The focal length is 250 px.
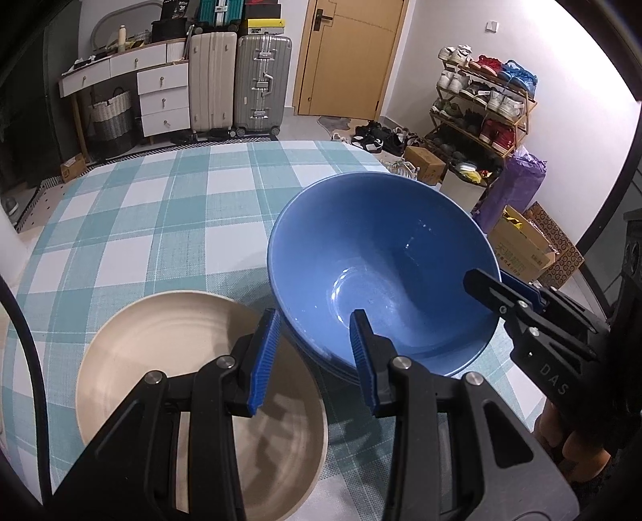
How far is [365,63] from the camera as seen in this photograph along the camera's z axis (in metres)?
2.098

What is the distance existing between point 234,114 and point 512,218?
6.849ft

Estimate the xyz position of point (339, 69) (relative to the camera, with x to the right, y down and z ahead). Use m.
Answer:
(0.273, -1.953, 2.112)

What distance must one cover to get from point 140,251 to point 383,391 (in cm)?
35.4

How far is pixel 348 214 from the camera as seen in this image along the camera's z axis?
0.221m

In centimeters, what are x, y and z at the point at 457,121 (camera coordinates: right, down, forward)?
(114.8, -104.1, 152.2)

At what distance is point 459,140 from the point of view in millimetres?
1690

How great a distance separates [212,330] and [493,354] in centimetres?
36.1

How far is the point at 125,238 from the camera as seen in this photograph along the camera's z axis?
29.7cm

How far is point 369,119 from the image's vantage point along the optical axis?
8.976 feet

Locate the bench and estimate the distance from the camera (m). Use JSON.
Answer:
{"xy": [160, 225], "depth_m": 0.328}

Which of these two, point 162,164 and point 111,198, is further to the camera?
point 162,164

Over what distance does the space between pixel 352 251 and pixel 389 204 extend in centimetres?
5.8

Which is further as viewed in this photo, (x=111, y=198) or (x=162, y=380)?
(x=111, y=198)

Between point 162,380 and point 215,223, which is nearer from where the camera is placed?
point 162,380

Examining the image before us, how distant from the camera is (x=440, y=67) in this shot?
1.707 metres

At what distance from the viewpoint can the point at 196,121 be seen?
1.566 meters

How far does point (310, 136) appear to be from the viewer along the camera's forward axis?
2.017 m
